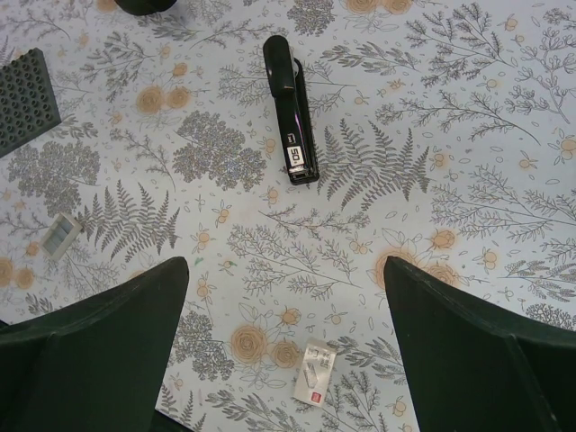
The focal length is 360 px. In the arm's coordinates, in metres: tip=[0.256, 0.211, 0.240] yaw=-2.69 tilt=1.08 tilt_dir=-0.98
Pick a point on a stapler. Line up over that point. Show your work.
Stapler: pixel (284, 71)
Spot straight below the gripper: (341, 278)
Gap right in the image ~ -0.045 m
Gap up in the image ~ 0.204 m
Image right, in the arm's axes = (cos(yaw), sin(yaw)) = (cos(-2.69), sin(-2.69)) = (-0.900, -0.436)
Image up, in the arm's axes = (-sin(yaw), cos(yaw)) = (0.436, -0.900)
Move = gap right * image right + gap up * image up = -0.045 * (-0.900, -0.436) + 0.204 * (0.436, -0.900) = (0.129, -0.164) m
Target = tip + move = (0.256, 0.211) + (0.129, -0.164) = (0.385, 0.047) m
Distance to move = sqrt(0.129**2 + (-0.164)**2) = 0.209 m
Lined up before the move (within 0.02 m)? 0.209 >= 0.02, so no
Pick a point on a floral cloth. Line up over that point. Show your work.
Floral cloth: pixel (443, 103)
Spot straight below the gripper: (341, 278)
Gap right in the image ~ 0.111 m
Gap up in the image ~ 0.180 m
Image right, in the arm's axes = (cos(yaw), sin(yaw)) = (cos(-2.69), sin(-2.69)) = (-0.900, -0.436)
Image up, in the arm's axes = (-sin(yaw), cos(yaw)) = (0.436, -0.900)
Move = gap right * image right + gap up * image up = 0.111 * (-0.900, -0.436) + 0.180 * (0.436, -0.900) = (-0.021, -0.210) m
Target = tip + move = (0.256, 0.211) + (-0.021, -0.210) = (0.235, 0.001) m
Distance to move = sqrt((-0.021)**2 + (-0.210)**2) = 0.211 m
Lined up before the move (within 0.02 m)? 0.211 >= 0.02, so no
